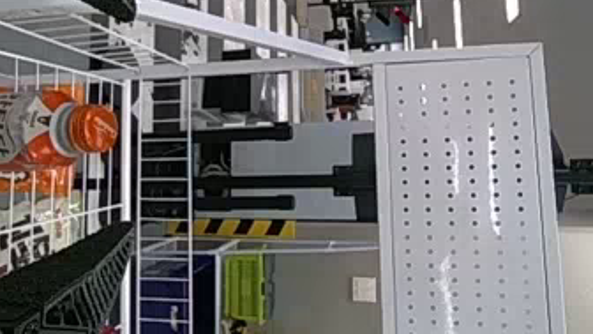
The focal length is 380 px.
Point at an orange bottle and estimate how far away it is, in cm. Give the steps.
Pixel: (32, 128)
Opposite edges: (40, 92), (46, 166)
Size in pixels = √((46 - 40)² + (166 - 92)²) = 74 px
Actual size ≈ 5.7 cm
Depth = focal length × actual size / size in pixels = 380 × 5.7 / 74 = 29.3 cm
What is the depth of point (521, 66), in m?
0.435
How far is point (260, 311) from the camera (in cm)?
180.3
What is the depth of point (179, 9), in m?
0.313
